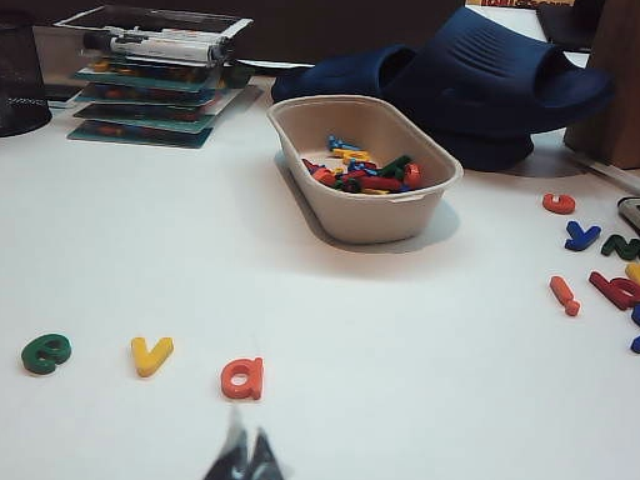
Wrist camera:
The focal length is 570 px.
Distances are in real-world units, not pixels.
The estimated distance from the point at (463, 469) to the point at (99, 403) is 17.4cm.
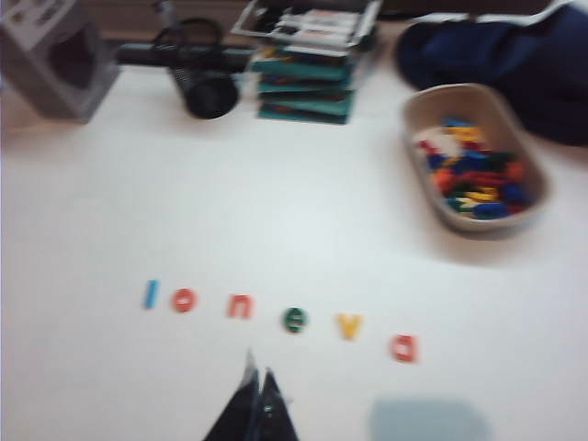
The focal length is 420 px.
The estimated distance from the point at (133, 290) to the point at (78, 243) is 10.8cm.
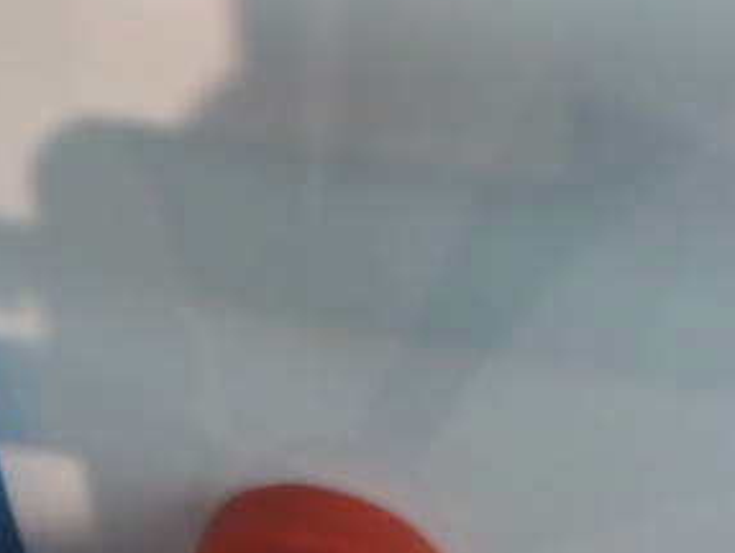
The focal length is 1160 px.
The estimated distance from the point at (213, 34) to the point at (93, 129) is 1.2cm.
